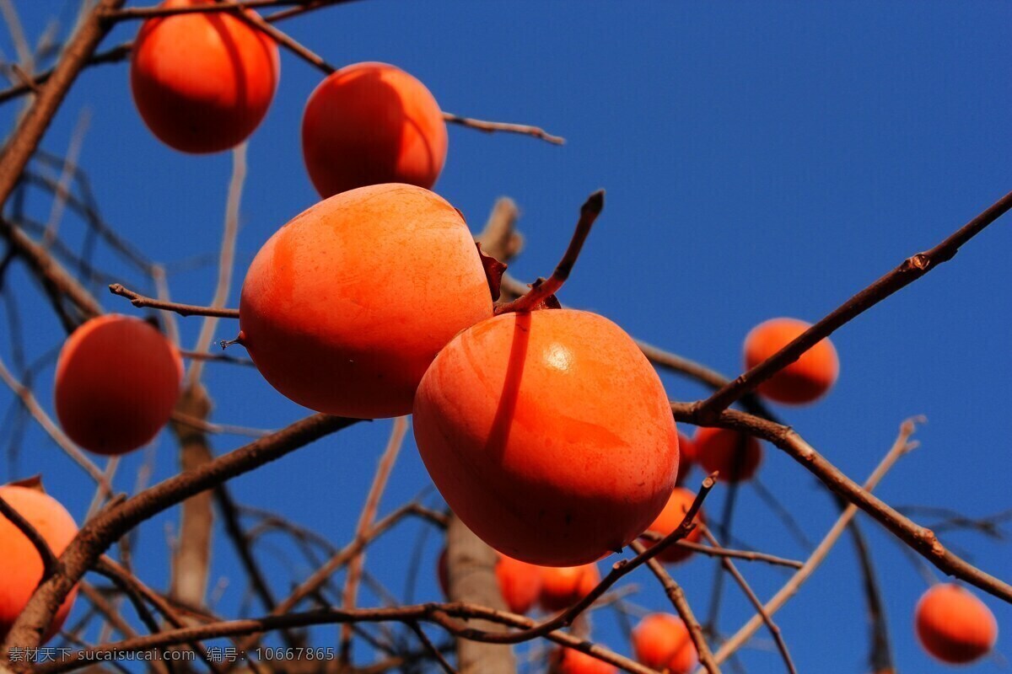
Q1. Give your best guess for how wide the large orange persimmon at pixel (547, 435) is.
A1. 6.8 centimetres, roughly.

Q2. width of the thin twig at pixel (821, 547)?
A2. It measures about 0.5 centimetres.

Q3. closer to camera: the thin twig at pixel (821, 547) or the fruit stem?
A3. The closer one is the fruit stem.

